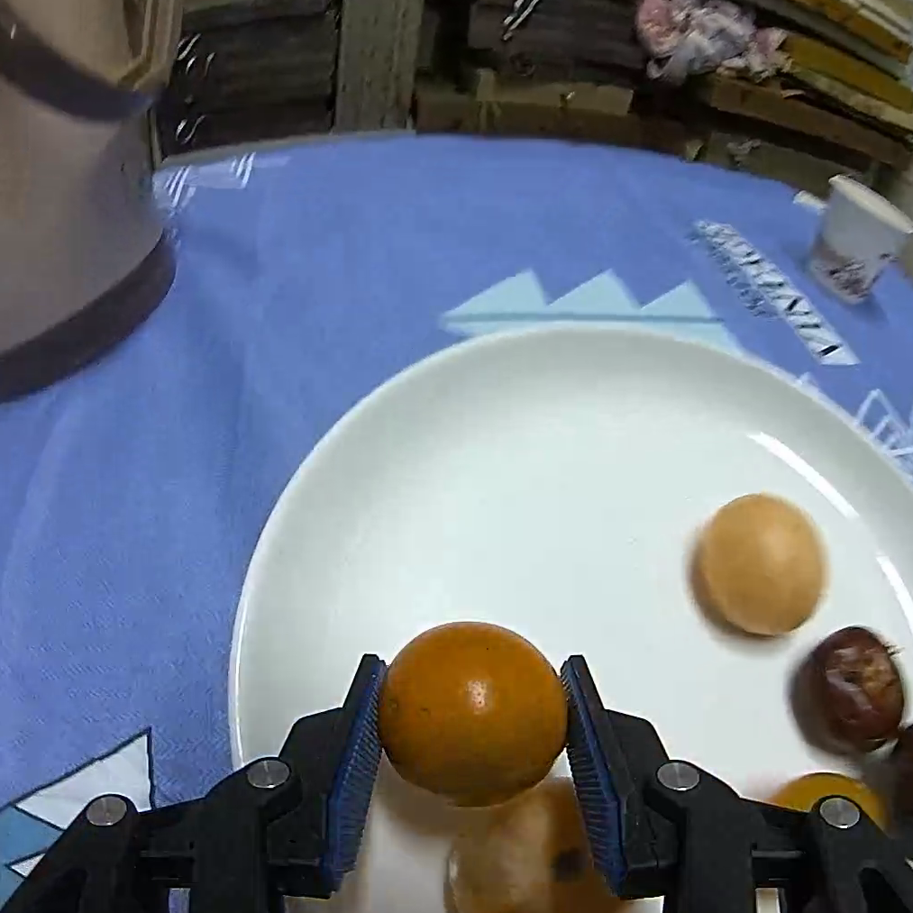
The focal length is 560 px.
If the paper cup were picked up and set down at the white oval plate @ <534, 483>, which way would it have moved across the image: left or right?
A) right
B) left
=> B)
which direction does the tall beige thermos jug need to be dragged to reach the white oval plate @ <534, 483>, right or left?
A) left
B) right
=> B)
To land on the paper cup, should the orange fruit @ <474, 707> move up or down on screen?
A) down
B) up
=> B)
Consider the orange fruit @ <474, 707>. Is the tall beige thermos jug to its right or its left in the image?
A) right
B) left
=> B)
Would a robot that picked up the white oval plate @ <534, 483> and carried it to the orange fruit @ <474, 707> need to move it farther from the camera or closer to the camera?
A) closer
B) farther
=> A)
